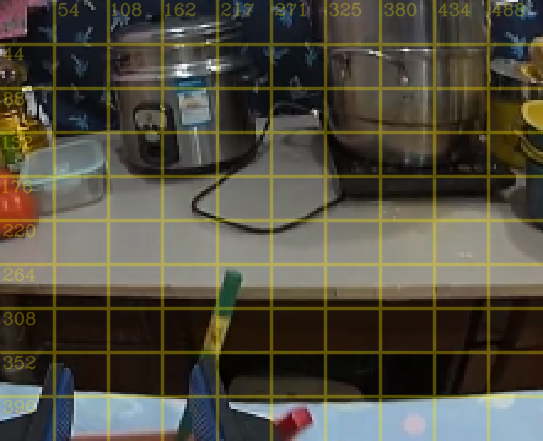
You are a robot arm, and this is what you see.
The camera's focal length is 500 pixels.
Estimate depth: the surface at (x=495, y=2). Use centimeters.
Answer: Approx. 67cm.
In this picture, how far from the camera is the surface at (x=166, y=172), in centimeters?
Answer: Approx. 84cm.
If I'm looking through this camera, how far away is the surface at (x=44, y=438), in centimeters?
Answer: Approx. 8cm.
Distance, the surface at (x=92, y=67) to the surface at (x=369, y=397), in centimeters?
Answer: Approx. 97cm.
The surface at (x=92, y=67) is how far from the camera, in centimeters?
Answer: Approx. 107cm.
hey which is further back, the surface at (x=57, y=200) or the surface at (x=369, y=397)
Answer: The surface at (x=369, y=397).
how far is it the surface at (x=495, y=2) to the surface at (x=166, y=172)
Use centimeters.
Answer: Approx. 62cm.
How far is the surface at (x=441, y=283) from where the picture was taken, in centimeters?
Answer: Approx. 55cm.
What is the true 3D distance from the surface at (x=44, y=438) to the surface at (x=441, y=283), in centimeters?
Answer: Approx. 53cm.
